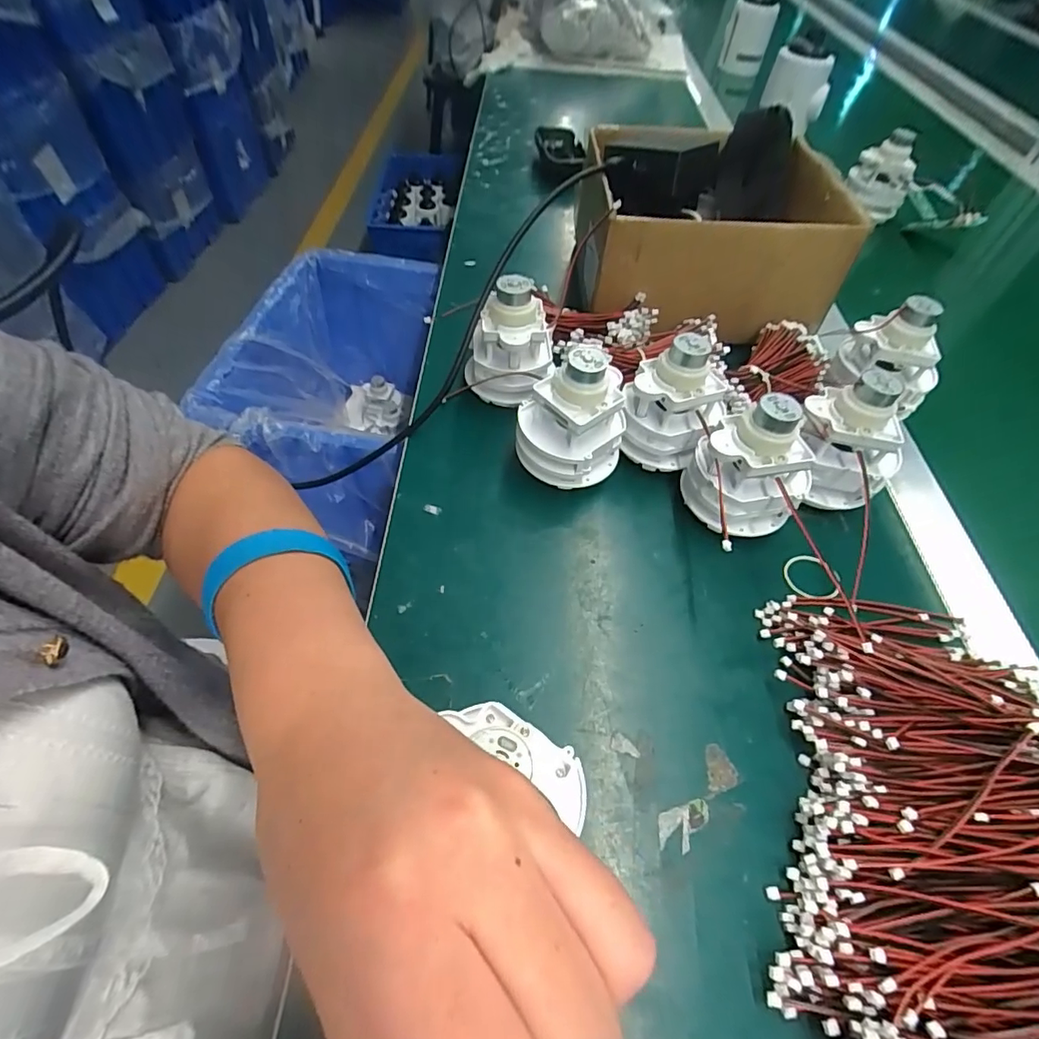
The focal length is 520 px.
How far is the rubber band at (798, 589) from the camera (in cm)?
32.4
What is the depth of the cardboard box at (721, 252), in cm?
46.2
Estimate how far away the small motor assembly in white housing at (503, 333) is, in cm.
38.6
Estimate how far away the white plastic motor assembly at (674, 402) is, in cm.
35.1
